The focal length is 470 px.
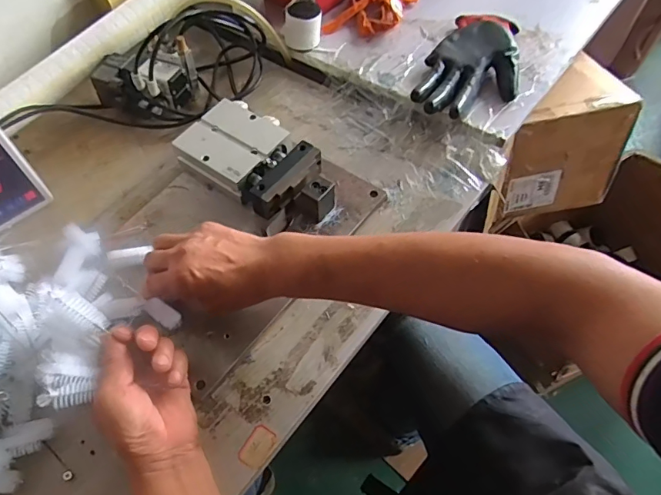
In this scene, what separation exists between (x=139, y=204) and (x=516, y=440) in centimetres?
52.8

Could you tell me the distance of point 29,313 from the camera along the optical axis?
428 mm

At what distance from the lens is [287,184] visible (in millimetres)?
523

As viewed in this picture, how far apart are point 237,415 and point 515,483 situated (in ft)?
1.031

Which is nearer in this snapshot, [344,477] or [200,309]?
[200,309]

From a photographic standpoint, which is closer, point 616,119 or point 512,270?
point 512,270

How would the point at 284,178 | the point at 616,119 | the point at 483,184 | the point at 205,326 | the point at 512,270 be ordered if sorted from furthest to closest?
the point at 616,119 → the point at 483,184 → the point at 284,178 → the point at 205,326 → the point at 512,270

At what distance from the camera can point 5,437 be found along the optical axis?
0.396 m

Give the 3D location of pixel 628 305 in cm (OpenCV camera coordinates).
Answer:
(18.1, 3.7, 30.4)

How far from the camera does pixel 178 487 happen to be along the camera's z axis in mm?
350

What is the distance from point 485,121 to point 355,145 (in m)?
0.162

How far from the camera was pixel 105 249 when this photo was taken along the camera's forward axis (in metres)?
0.515

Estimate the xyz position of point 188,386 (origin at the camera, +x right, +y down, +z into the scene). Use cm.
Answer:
(-13.7, 13.3, 42.4)

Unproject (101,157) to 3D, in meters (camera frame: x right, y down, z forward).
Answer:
(-0.318, -0.124, 0.627)

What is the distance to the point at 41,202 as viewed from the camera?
0.567 metres

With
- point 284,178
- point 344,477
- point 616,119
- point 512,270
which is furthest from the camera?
point 344,477

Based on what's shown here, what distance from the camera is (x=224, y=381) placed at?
0.445 meters

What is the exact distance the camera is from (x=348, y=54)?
2.299 feet

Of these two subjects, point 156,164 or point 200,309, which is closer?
point 200,309

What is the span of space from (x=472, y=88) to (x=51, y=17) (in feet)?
1.974

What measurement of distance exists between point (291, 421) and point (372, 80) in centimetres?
46.9

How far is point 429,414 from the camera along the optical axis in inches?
22.86

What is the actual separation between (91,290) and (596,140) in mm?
848
